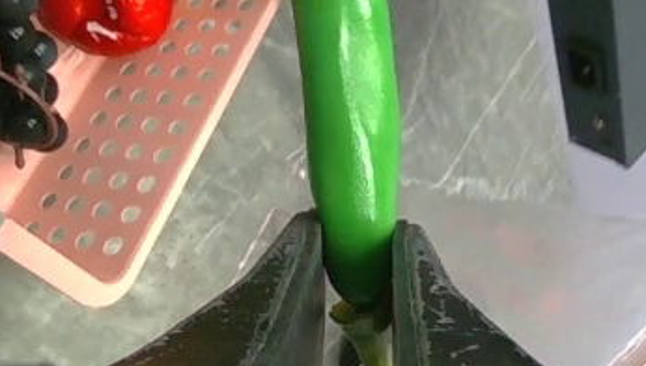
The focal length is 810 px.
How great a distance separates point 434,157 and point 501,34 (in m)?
0.21

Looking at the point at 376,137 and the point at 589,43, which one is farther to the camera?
the point at 589,43

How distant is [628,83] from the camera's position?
1.347 ft

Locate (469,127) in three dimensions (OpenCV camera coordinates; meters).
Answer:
(0.152, -0.057, 0.818)

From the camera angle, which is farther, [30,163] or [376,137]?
[30,163]

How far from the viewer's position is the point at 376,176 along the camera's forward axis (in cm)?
13.5

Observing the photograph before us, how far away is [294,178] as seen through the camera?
563 mm

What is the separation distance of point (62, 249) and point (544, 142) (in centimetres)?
79.6

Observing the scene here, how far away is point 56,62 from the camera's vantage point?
1.271 ft

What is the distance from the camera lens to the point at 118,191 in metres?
0.36

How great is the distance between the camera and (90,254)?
339 mm

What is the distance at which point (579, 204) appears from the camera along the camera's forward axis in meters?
1.20

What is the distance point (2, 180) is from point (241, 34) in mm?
123

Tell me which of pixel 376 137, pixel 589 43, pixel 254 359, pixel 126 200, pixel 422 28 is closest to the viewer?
pixel 254 359

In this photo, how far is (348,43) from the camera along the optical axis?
131mm

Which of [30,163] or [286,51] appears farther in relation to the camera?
[286,51]

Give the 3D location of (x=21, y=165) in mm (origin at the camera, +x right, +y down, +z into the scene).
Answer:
(-132, -8, 368)

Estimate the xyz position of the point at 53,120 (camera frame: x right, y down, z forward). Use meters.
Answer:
(-0.110, -0.026, 0.341)

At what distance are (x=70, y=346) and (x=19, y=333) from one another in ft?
0.10

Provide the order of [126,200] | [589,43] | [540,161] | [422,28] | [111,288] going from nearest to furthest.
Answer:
[111,288], [126,200], [589,43], [422,28], [540,161]

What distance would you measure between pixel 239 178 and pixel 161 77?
139mm

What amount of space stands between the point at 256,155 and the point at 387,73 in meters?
0.39

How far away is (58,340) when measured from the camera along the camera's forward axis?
1.336 feet
